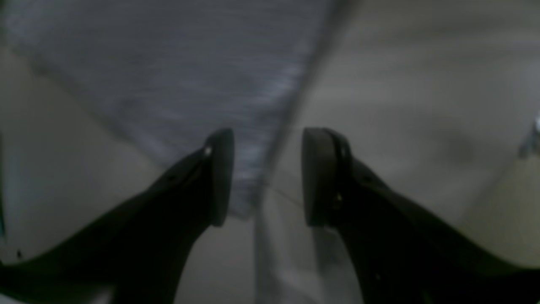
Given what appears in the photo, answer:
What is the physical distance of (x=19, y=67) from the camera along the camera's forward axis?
0.896ft

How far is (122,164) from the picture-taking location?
22.2cm

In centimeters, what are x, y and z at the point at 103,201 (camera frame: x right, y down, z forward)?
(-18.3, 5.0, 24.4)

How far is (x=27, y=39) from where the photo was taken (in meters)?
0.260

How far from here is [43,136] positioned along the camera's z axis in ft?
0.913

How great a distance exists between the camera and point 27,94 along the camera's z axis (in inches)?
10.87

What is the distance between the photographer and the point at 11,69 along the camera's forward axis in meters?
0.283

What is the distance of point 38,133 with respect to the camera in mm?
281

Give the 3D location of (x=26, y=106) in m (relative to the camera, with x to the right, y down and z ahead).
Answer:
(-0.312, -0.060, 0.282)

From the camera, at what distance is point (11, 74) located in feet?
0.933

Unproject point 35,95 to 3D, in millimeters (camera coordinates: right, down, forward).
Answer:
(-288, -71, 270)

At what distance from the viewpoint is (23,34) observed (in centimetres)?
26.2
